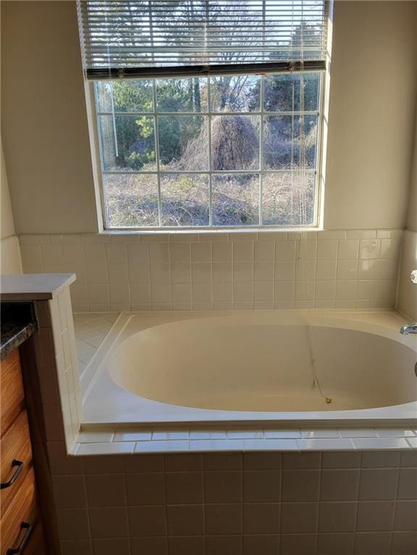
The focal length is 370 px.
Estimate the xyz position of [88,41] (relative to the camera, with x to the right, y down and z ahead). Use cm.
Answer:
(-57, -113, 179)

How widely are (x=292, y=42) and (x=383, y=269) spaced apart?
4.04ft

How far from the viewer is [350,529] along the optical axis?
1106 millimetres

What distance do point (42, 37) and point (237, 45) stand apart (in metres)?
0.93

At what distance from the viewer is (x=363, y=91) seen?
1797 mm

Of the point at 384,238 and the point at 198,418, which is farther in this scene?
the point at 384,238

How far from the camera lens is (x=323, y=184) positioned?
1.91 m

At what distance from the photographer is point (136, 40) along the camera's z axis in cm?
180

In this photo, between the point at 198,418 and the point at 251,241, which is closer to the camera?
the point at 198,418

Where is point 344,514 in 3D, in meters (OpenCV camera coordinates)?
(0.40, 0.70, 1.10)

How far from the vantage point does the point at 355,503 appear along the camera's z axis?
1.09 metres

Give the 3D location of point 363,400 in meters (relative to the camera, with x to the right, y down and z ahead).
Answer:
(0.77, 0.61, 1.86)

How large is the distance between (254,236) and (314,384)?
835 millimetres

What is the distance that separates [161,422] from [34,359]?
42cm

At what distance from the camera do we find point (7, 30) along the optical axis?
1755mm

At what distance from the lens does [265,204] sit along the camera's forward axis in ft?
6.63

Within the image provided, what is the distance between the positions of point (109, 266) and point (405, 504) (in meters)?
1.61

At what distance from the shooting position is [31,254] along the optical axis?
2.01 m

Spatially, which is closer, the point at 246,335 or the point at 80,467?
the point at 80,467

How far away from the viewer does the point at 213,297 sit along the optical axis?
204 centimetres

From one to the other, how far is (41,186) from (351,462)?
1.83 meters
